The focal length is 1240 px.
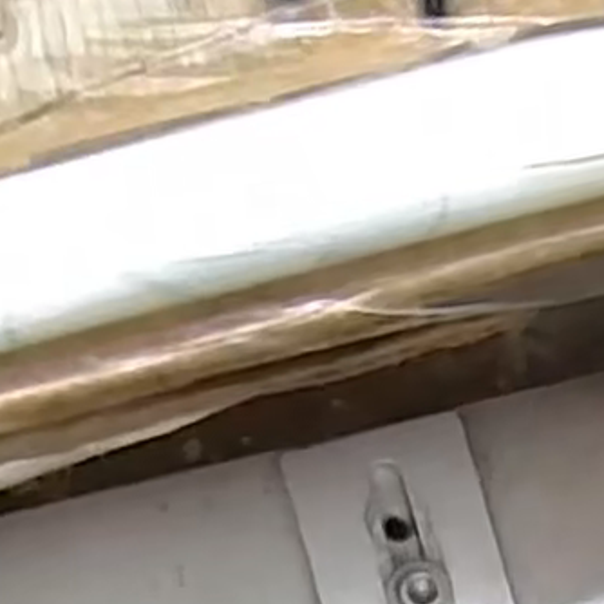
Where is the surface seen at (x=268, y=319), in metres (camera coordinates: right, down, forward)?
(-0.005, 0.003, 0.178)

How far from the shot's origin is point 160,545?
24.4 centimetres

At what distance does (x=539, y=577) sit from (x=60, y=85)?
129mm

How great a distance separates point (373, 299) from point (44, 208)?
0.157ft

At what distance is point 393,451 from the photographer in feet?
0.81

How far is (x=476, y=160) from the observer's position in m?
0.18

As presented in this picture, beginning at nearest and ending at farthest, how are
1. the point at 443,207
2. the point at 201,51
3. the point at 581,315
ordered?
the point at 443,207
the point at 201,51
the point at 581,315

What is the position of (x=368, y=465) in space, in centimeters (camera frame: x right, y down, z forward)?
(1.3, 3.3, 24.5)

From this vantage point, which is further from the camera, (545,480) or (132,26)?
(545,480)

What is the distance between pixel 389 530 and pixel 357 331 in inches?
2.91

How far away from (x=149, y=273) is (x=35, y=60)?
0.06 meters

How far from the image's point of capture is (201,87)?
0.20 metres

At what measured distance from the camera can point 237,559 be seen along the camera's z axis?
243mm

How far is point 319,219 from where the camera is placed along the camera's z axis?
175 mm

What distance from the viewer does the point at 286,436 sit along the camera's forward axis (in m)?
0.27

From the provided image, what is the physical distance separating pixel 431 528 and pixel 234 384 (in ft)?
0.25

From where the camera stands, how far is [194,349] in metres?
0.18

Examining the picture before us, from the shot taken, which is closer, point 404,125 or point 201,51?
point 404,125

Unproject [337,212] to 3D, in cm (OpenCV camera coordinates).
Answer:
(0.5, -1.2, 17.5)

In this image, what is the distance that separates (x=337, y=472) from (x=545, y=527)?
0.144 feet

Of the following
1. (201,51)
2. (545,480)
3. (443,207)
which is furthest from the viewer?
(545,480)

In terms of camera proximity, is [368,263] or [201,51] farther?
[201,51]

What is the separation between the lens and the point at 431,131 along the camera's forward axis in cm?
17.8
